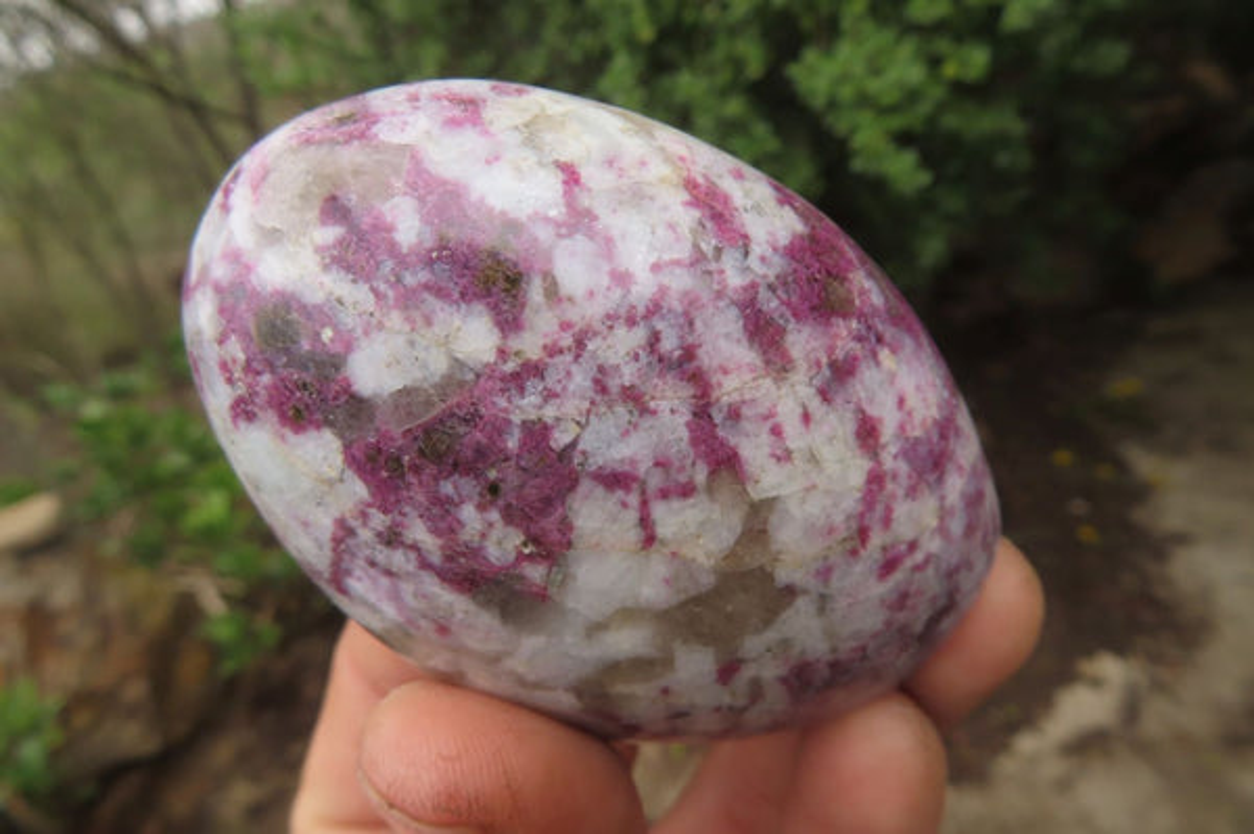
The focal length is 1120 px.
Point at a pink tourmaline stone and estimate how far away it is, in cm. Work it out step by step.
Position in the image: (586, 408)
Edges: (210, 207), (962, 609)
Span in pixels = √((962 − 210)² + (609 − 207)²) = 853 px
Actual span ≈ 8.2 cm
Depth = focal length × actual span / span in pixels = 1120 × 8.2 / 853 = 10.8 cm
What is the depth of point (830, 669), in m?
0.116
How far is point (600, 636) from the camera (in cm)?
11.0
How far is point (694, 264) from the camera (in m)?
0.107
